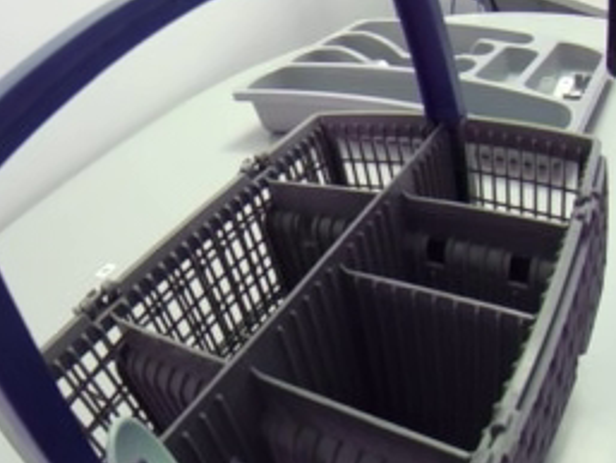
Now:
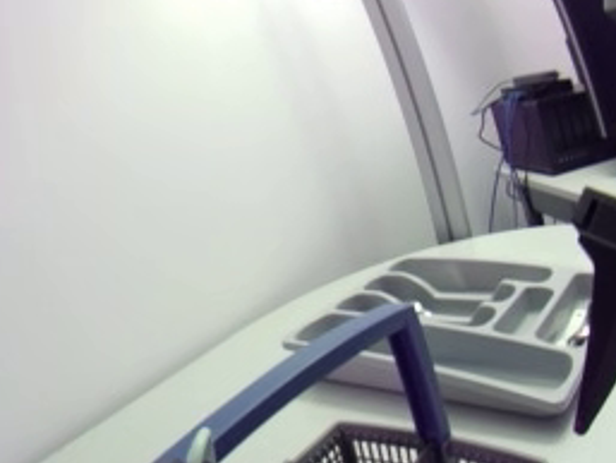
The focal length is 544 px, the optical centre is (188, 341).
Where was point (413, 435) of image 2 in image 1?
[418, 121]
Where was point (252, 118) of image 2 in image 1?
out of view
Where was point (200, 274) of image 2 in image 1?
hidden
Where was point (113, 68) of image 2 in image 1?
out of view
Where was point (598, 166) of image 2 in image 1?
out of view
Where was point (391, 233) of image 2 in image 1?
[347, 17]
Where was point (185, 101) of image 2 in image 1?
out of view
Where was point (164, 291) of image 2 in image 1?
hidden
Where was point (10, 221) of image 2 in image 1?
out of view
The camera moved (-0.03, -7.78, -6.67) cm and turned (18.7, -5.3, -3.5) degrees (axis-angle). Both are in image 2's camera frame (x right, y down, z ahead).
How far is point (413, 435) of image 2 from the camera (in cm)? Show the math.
In image 1: (418, 121)
Lens distortion: too large to triangulate
Depth by eye ≈ 29.9 cm
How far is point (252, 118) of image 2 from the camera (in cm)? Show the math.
In image 1: out of view, so can't triangulate
Depth by eye ≈ 95.1 cm
